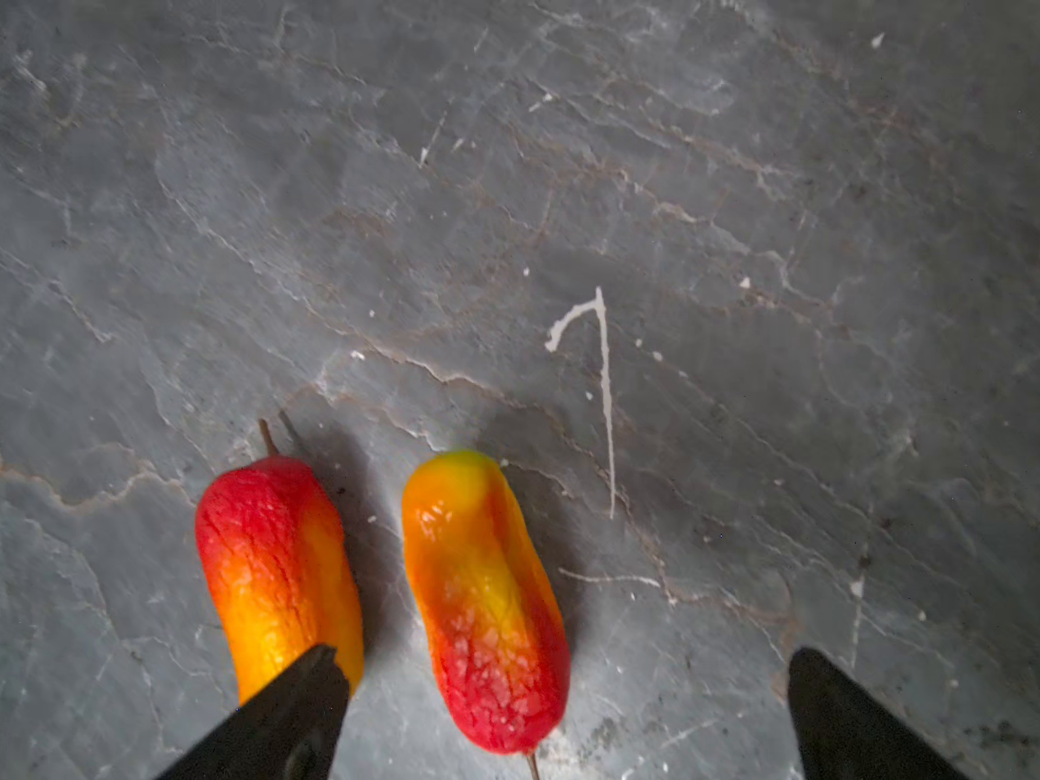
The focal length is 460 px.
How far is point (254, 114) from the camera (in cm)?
16.6
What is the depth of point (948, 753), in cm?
13.5
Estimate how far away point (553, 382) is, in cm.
15.1
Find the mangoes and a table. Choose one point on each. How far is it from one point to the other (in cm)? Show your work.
Mangoes: at (485, 606), depth ≈ 12.3 cm
Table: at (859, 212), depth ≈ 13.9 cm
Difference in the image plane ≈ 15.3 cm
Depth difference = 13.9 - 12.3 = 1.6 cm
Straight-line distance = sqrt(difference in the image plane^2 + depth difference^2) = sqrt(15.3^2 + 1.6^2) = 15.4 cm
